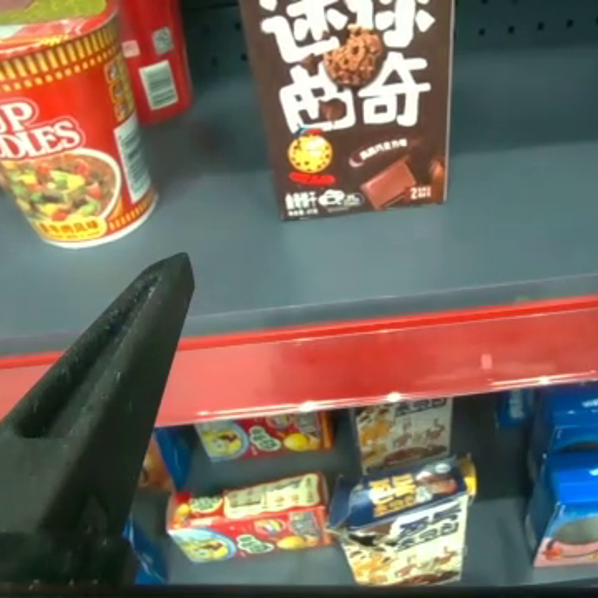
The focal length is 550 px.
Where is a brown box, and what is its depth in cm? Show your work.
Pixel: (351, 58)
Edge pixels: (263, 109), (447, 109)
Apparent span = 447 − 263 = 184 px
True span ≈ 8.0 cm
Depth = focal length × true span / apparent span = 550 × 8.0 / 184 = 23.9 cm
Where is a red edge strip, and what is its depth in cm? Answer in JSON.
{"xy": [465, 351], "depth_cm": 23.0}
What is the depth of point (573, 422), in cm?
46.9
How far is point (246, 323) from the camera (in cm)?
22.9
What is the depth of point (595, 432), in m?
0.467
